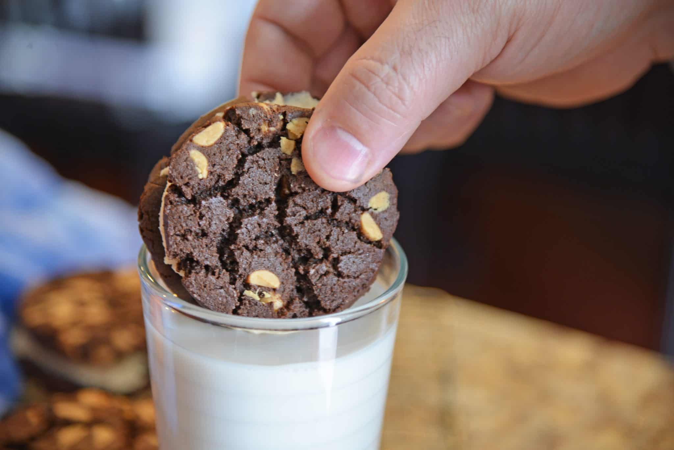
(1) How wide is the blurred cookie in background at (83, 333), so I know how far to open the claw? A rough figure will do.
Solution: approximately 6 cm
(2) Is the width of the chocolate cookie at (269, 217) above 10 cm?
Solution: no
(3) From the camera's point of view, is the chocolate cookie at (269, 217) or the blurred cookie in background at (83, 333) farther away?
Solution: the blurred cookie in background
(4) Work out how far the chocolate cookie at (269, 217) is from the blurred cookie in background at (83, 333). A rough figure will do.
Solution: approximately 20 cm
